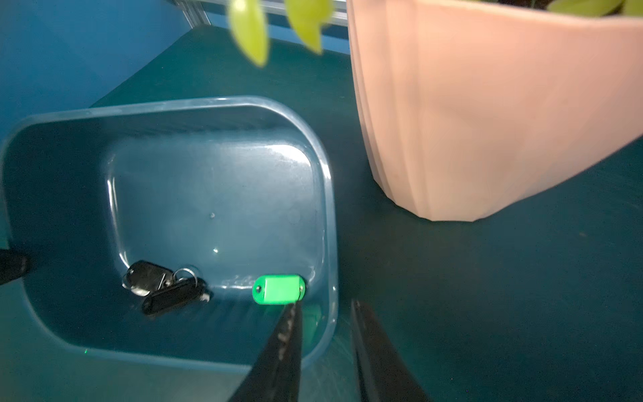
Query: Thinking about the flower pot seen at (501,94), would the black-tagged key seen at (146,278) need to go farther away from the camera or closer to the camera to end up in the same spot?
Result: closer
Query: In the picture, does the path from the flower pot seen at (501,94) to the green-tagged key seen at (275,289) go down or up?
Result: down
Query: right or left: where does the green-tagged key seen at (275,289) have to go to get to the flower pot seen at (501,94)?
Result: right
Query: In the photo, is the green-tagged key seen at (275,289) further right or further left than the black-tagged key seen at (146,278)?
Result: right
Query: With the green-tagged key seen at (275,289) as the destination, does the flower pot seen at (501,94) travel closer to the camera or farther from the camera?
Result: farther
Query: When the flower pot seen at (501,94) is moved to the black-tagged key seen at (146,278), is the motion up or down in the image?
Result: down
